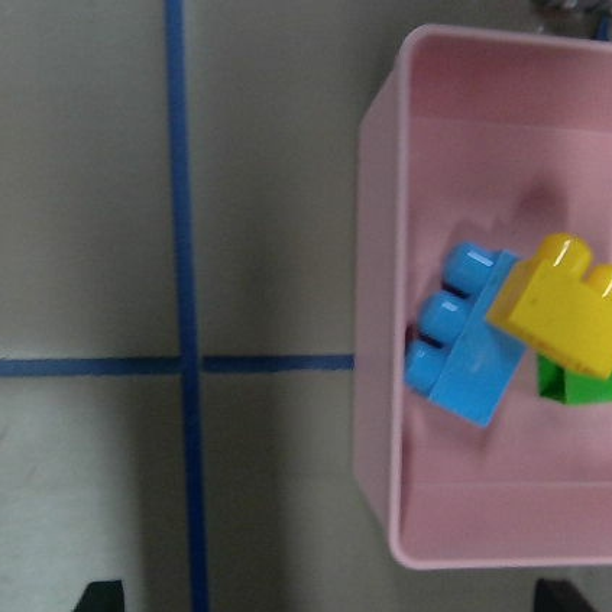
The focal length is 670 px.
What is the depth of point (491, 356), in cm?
37.1
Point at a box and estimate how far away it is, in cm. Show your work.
Position in the image: (379, 291)
Edges: (546, 38), (546, 564)
Apparent size = 564 - 38 = 526 px
True size ≈ 23.7 cm
Depth = focal length × true size / apparent size = 670 × 23.7 / 526 = 30.2 cm
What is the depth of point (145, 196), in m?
0.375
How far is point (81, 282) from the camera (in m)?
0.375
